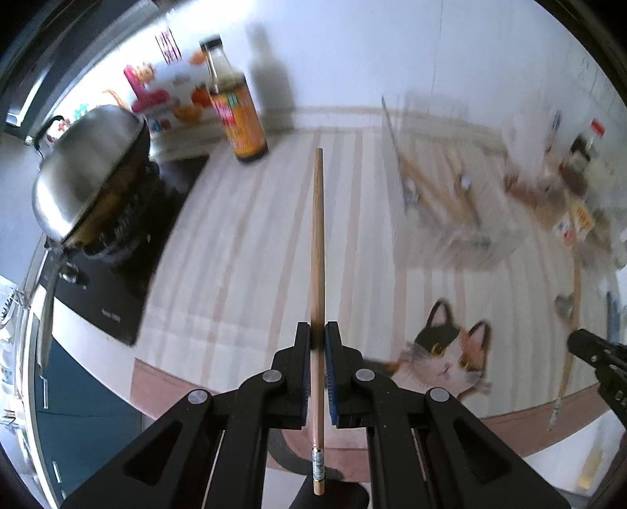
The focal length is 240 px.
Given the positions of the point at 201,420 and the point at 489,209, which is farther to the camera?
the point at 489,209

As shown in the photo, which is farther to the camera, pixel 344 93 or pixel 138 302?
pixel 344 93

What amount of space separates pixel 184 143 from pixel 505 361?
0.750 meters

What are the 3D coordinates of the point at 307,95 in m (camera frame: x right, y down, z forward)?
(-0.015, -0.317, 0.365)

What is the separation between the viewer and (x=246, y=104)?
11.79 inches

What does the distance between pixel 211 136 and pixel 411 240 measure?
1.586 feet

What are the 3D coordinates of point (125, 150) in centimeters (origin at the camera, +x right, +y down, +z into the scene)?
(-28.7, -17.4, 24.7)

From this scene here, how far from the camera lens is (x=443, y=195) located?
32.9cm

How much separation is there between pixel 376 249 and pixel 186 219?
31.4cm

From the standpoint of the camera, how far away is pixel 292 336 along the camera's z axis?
0.272 m

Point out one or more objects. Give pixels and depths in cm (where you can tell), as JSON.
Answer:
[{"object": "chopstick", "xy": [318, 242], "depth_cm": 13.2}, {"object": "bin", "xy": [443, 203], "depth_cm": 32.3}, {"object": "steel pot", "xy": [90, 172]}, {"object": "sauce bottle", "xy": [239, 121], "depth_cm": 31.7}]

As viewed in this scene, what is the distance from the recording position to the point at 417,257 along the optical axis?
0.907ft

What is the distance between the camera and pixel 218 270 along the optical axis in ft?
1.044

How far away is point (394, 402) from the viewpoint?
0.199 ft

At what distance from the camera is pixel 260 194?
36.8cm

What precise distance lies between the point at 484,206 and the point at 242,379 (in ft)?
1.429

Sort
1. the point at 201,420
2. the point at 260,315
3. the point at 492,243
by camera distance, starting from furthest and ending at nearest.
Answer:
the point at 260,315
the point at 492,243
the point at 201,420

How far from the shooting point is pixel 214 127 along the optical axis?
0.435 m
